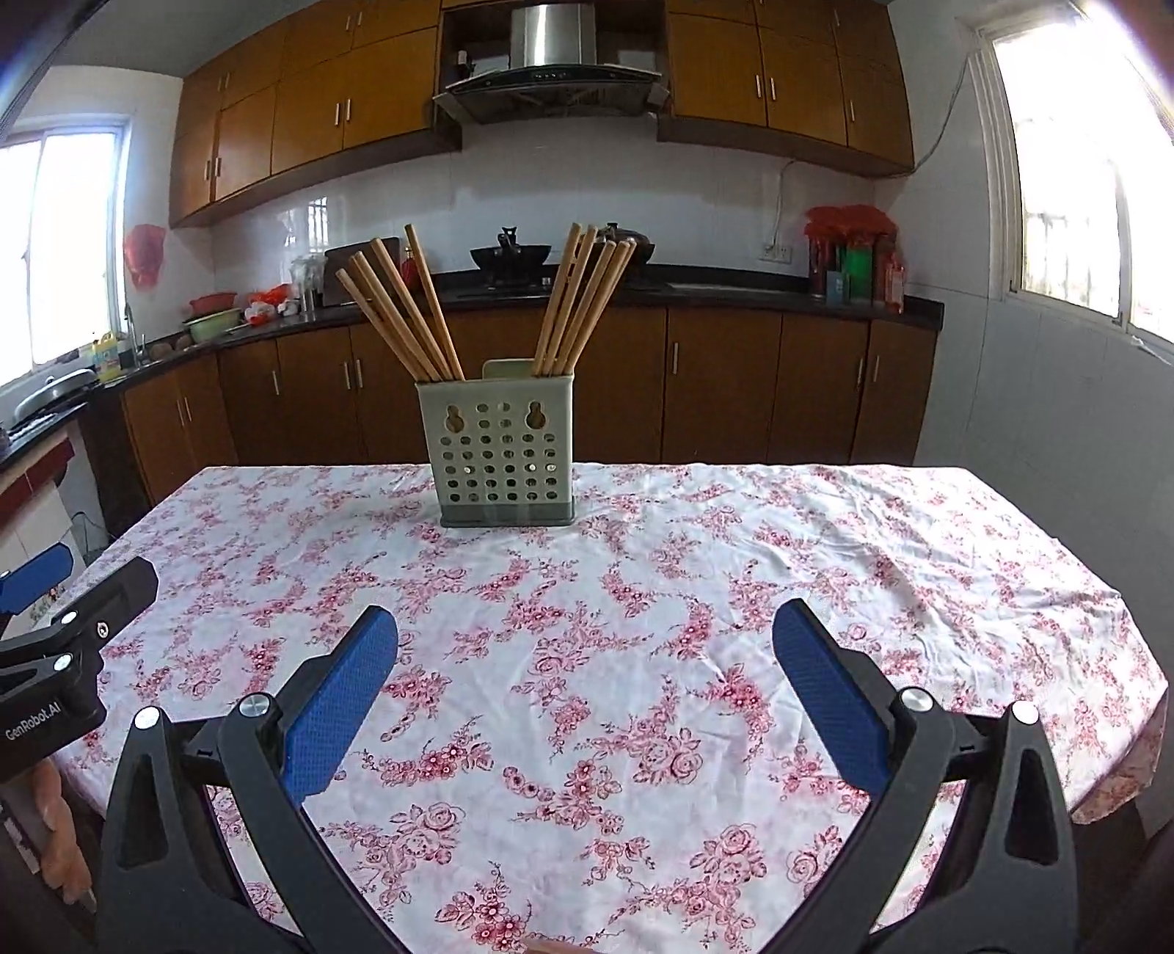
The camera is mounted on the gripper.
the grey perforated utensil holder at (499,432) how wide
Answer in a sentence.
In reality, the grey perforated utensil holder at (499,432) is 12.6 centimeters wide.

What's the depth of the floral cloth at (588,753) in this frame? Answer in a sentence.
Along the camera's viewing axis, the floral cloth at (588,753) is 21.1 centimeters out.

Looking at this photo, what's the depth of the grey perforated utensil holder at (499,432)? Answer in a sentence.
The scene depth at the grey perforated utensil holder at (499,432) is 37.5 centimeters.

